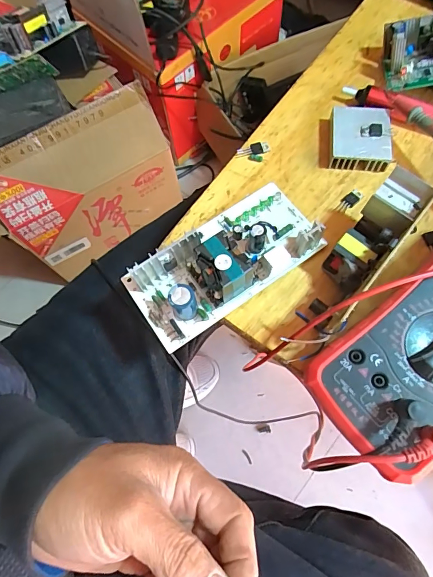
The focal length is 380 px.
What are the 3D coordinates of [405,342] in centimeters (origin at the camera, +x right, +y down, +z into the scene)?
(11.5, 3.3, 23.0)

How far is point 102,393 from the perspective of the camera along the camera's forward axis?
357mm

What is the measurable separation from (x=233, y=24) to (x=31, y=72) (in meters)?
0.455

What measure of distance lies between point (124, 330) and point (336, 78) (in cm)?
31.4

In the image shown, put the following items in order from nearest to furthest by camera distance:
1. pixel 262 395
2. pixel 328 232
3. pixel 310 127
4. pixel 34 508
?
pixel 34 508
pixel 328 232
pixel 310 127
pixel 262 395

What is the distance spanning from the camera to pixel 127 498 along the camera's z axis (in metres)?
0.181

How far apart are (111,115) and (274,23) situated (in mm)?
541

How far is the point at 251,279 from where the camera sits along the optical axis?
280mm

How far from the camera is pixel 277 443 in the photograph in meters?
0.750

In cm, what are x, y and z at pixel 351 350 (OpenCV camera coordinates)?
(8.3, 3.9, 23.3)

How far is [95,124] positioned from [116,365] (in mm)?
427

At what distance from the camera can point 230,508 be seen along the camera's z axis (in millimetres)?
203

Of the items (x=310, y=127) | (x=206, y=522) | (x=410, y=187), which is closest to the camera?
(x=206, y=522)

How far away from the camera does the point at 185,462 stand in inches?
8.50

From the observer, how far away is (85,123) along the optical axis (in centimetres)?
59.8

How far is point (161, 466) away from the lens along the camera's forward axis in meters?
0.208

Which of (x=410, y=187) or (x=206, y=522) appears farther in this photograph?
(x=410, y=187)

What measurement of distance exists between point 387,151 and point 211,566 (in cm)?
31.3

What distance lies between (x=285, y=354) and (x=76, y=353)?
0.205 m

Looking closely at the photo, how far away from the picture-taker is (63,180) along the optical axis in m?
0.624

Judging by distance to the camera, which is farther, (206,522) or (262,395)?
(262,395)

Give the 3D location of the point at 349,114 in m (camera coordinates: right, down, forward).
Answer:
(0.113, -0.149, 0.323)

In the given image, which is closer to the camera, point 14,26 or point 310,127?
point 310,127
